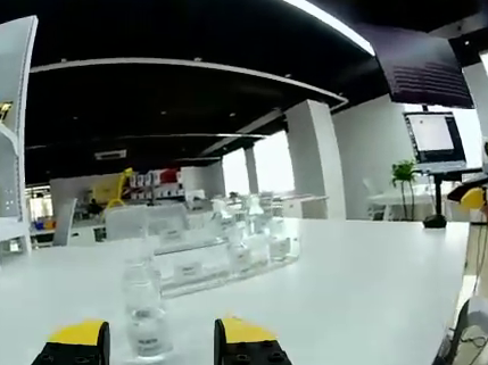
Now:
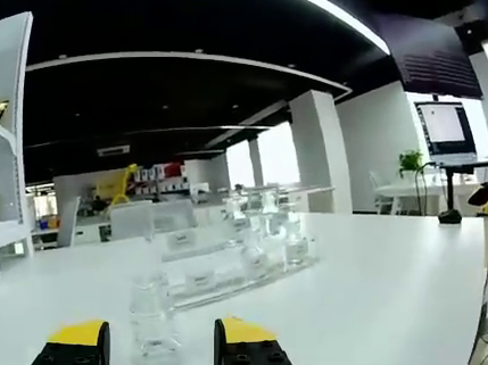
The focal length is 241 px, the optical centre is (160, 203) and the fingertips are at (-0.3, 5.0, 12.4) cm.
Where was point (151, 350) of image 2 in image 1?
[142, 322]
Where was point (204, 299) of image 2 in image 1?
[191, 288]
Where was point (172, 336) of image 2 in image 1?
[159, 307]
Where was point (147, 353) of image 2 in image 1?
[138, 323]
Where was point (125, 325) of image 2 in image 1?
[118, 300]
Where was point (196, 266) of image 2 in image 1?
[184, 258]
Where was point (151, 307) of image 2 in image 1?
[141, 278]
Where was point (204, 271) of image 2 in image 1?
[191, 262]
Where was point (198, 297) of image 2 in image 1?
[186, 286]
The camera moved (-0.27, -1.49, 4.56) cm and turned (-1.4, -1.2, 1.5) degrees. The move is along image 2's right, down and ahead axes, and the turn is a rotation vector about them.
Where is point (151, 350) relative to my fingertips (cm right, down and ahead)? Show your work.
Match in image 1: (142, 322)
Lens distortion: too large to triangulate
Depth ≈ 16.7 cm
Right of the camera ≈ -0.7 cm
Down from the camera ≈ 11.8 cm
From the fingertips = (right, down, depth) − fingertips = (-0.7, 11.8, 16.7) − (-0.3, 5.0, 12.4) = (-0.4, 6.8, 4.3) cm
Between the fingers? no
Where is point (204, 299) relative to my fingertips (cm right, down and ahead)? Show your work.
Match in image 1: (191, 288)
Lens distortion: too large to triangulate
Depth ≈ 34.8 cm
Right of the camera ≈ 6.8 cm
Down from the camera ≈ 14.8 cm
From the fingertips = (right, down, depth) − fingertips = (6.8, 14.8, 34.8) − (-0.3, 5.0, 12.4) = (7.1, 9.8, 22.4) cm
Between the fingers? no
